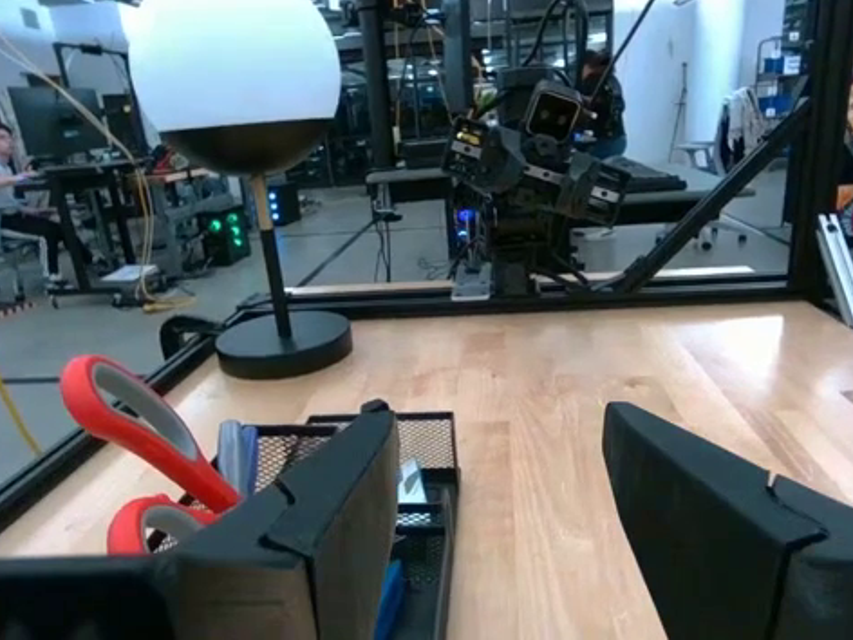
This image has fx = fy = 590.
Right or left: which way to slide the gripper toward the organizer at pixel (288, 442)?
=> left
Quick one: depth of the organizer?
=> 11.5 in
In the wrist image, what vertical offset does the organizer have from the end effector's pointing axis?
=> down: 4.0 in
